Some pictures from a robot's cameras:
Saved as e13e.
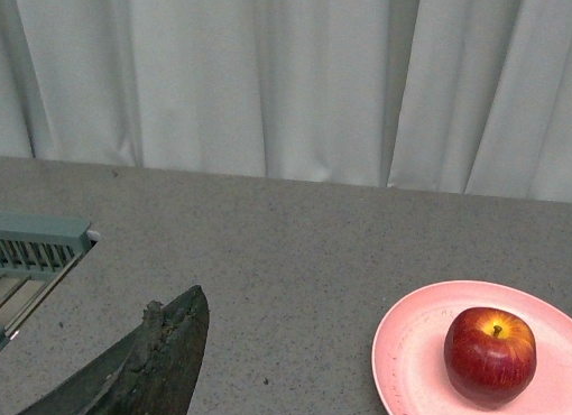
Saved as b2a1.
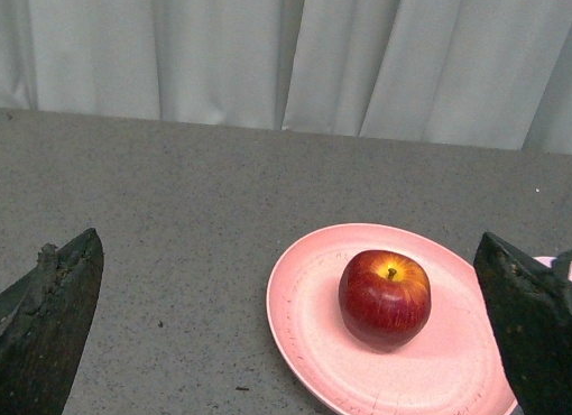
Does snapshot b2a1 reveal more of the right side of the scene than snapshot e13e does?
Yes.
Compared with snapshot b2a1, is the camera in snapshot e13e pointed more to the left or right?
Left.
